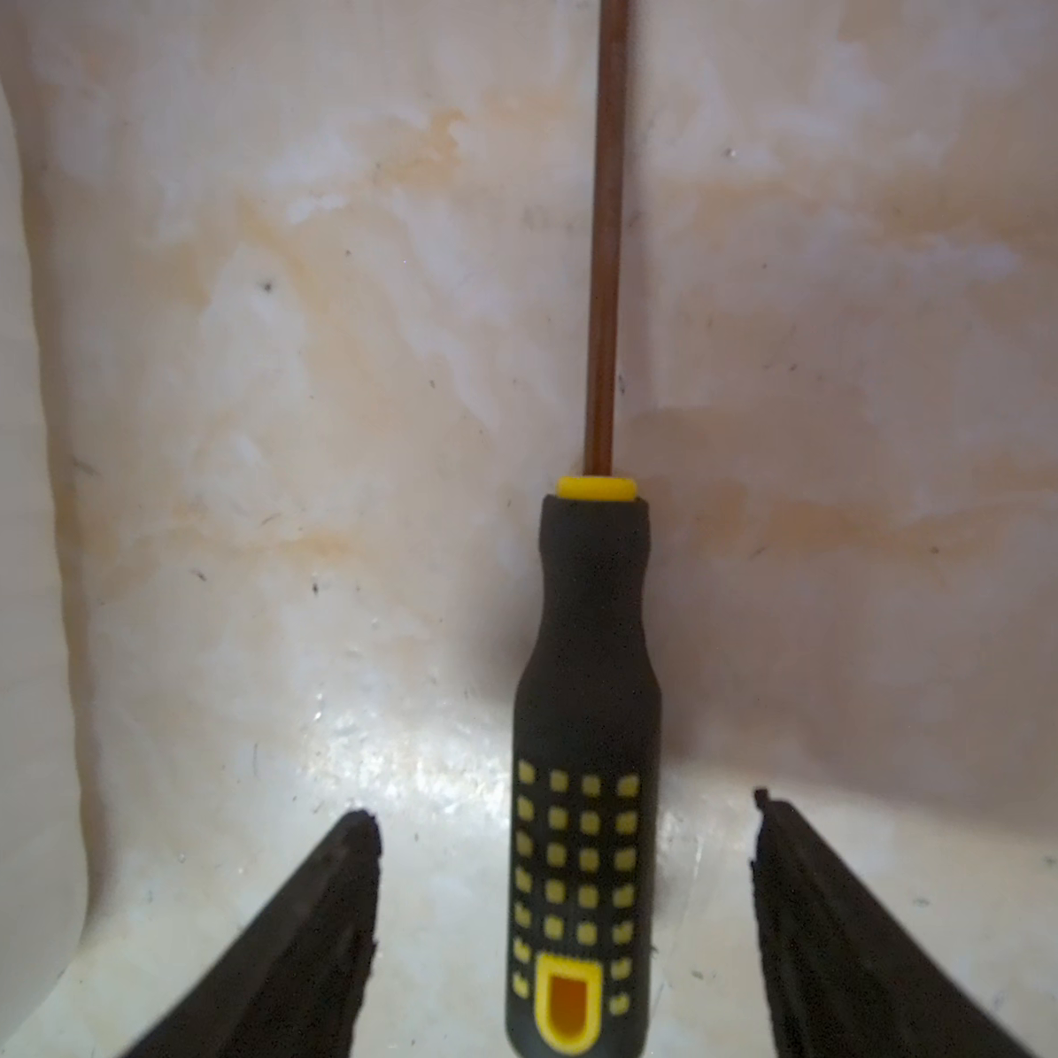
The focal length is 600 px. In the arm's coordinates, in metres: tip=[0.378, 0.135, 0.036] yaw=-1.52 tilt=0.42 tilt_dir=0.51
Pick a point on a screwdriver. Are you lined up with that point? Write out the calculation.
Screwdriver: pixel (584, 736)
Where the gripper would land: (553, 866)
Gap right in the picture ≈ 0.005 m
Gap up in the picture ≈ 0.021 m
Picture right, in the arm's axes = (cos(yaw), sin(yaw)) = (cos(-1.52), sin(-1.52)) = (0.051, -0.999)
Picture up, in the arm's axes = (-sin(yaw), cos(yaw)) = (0.999, 0.051)
Move = gap right × picture right + gap up × picture up = 0.005 × (0.051, -0.999) + 0.021 × (0.999, 0.051) = (0.021, -0.004) m
Target = tip + move = (0.378, 0.135) + (0.021, -0.004) = (0.399, 0.131) m
Length of the move = √(0.021² + (-0.004)²) = 0.021 m
Lined up (within 0.02 m)? 0.021 ≥ 0.02, so no
